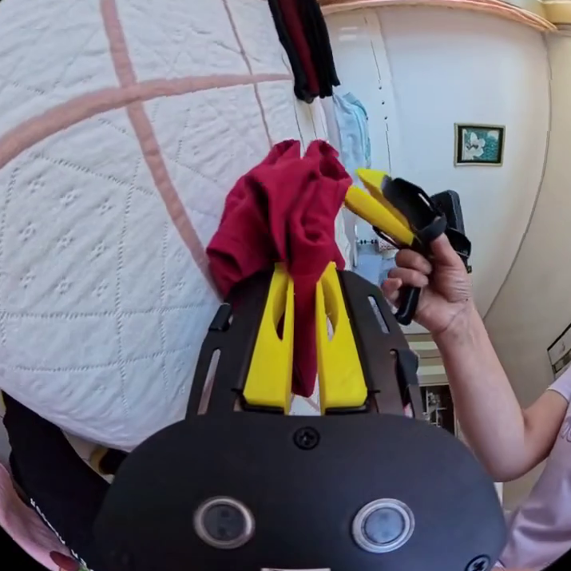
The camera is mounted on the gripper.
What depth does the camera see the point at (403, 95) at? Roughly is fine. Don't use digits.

Fifty-three inches

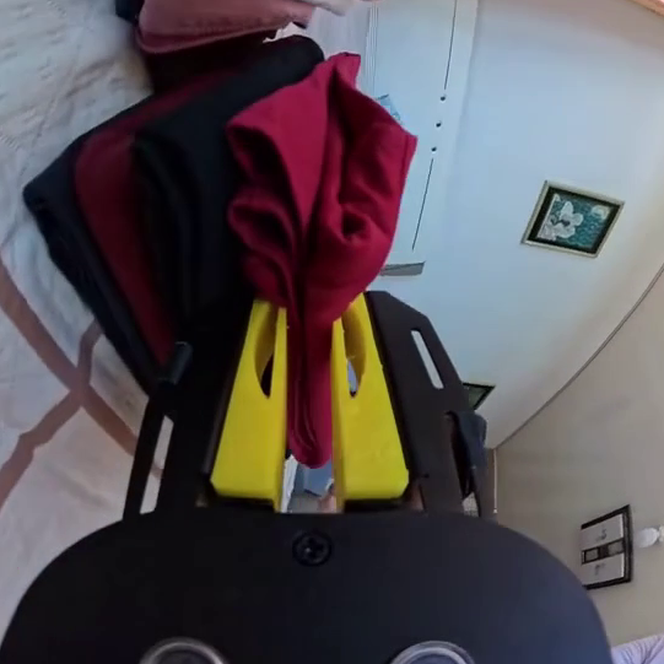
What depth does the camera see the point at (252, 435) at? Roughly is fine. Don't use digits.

Three inches

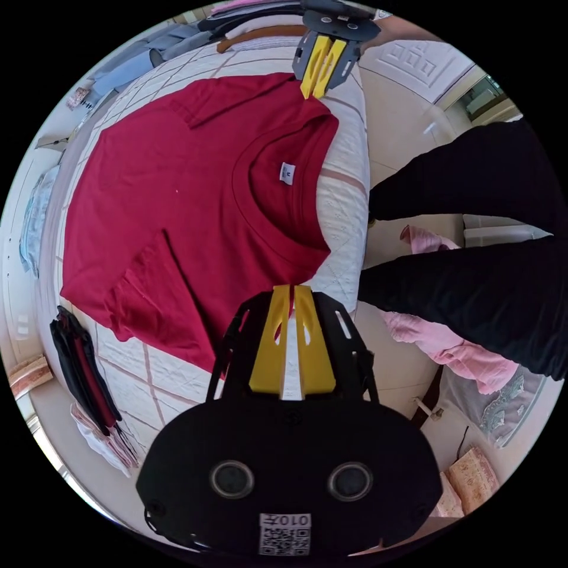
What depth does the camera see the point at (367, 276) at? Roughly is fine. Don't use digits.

Eighteen inches

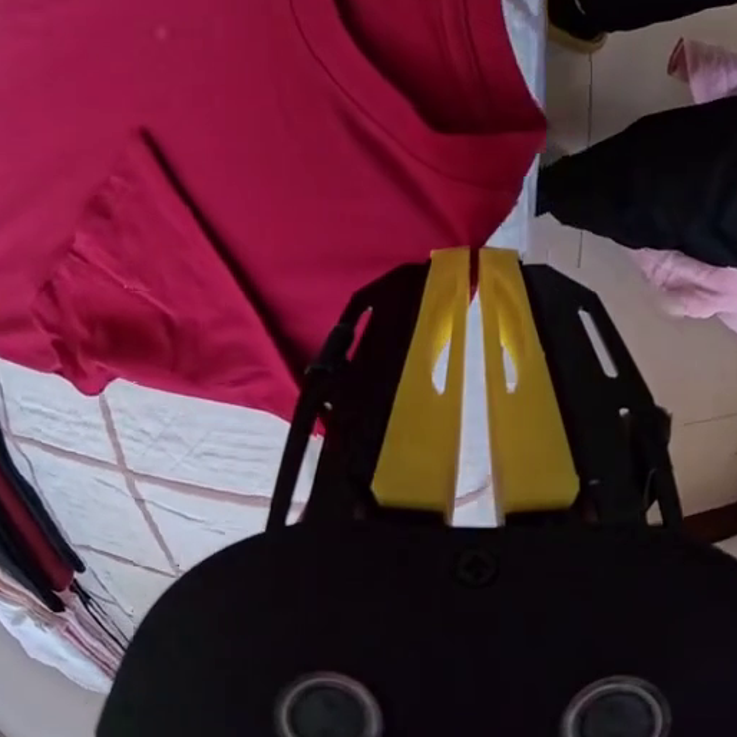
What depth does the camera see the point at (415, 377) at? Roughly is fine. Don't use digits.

Three inches

